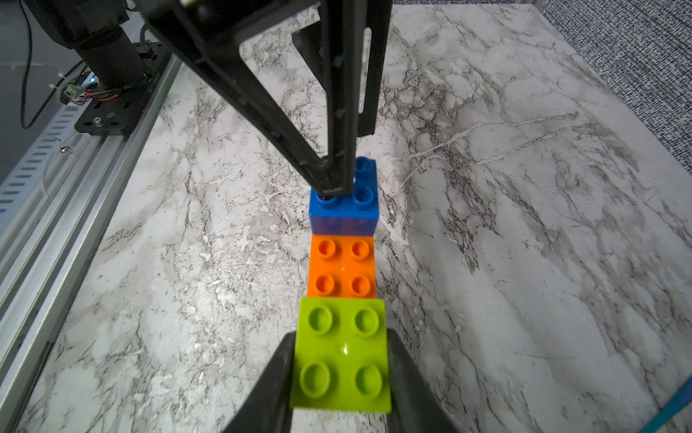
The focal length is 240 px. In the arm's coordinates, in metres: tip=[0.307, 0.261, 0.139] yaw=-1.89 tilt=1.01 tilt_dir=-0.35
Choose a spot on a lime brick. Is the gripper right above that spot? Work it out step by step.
Lime brick: at (341, 360)
Where the gripper would land: (339, 348)
Offset right in the picture ≈ 0.000 m
Offset up in the picture ≈ -0.004 m
Picture right, in the arm's axes = (cos(yaw), sin(yaw)) = (cos(-1.89), sin(-1.89)) = (-0.314, -0.949)
Picture up, in the arm's axes = (-sin(yaw), cos(yaw)) = (0.949, -0.314)
Move = offset right × picture right + offset up × picture up = 0.000 × (-0.314, -0.949) + (-0.004) × (0.949, -0.314) = (-0.004, 0.001) m
Goal = tip + move = (0.307, 0.261) + (-0.004, 0.001) = (0.303, 0.262) m
Length of the move = √((-0.004)² + 0.001²) = 0.004 m
Lined up (within 0.02 m)? 0.004 < 0.02, so yes
